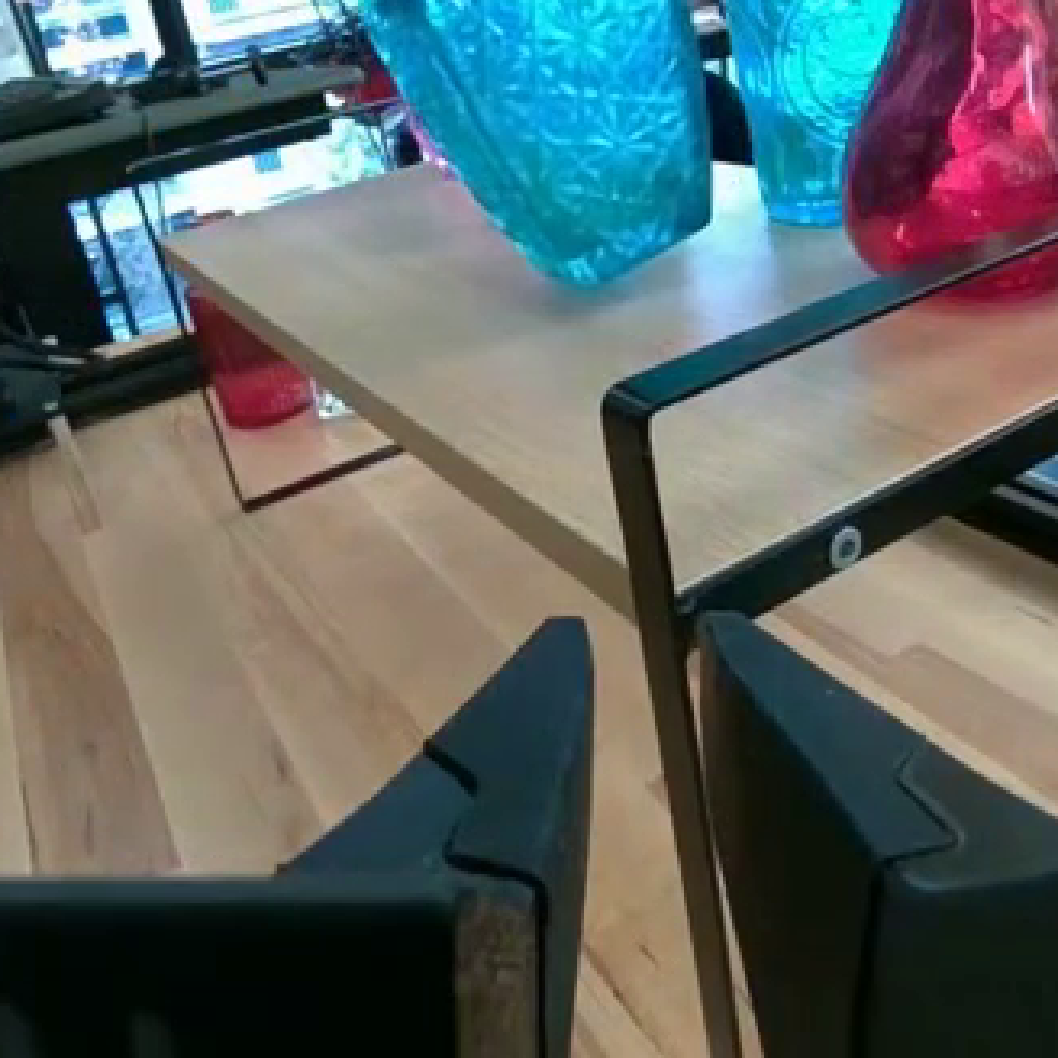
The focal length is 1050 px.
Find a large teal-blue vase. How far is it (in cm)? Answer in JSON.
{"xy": [520, 4], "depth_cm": 25.5}
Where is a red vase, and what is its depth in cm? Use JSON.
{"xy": [1001, 127], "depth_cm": 22.7}
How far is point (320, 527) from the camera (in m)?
0.522
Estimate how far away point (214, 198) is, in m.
1.118
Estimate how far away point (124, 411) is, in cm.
72.0
